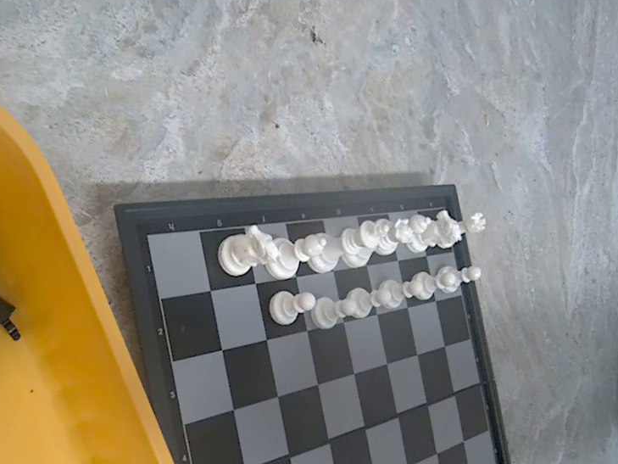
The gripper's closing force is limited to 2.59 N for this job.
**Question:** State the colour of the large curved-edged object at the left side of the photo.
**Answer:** It is yellow.

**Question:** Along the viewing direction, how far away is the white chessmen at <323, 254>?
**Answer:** The depth of the white chessmen at <323, 254> is 30.6cm.

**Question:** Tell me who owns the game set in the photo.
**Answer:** I can't tell who owns it from the photo.

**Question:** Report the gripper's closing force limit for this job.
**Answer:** The closing force limit is 2.59 N.

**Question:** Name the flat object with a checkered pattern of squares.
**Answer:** A chessboard

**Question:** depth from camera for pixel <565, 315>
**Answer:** The z-distance from the camera to pixel <565, 315> is 52.3cm.

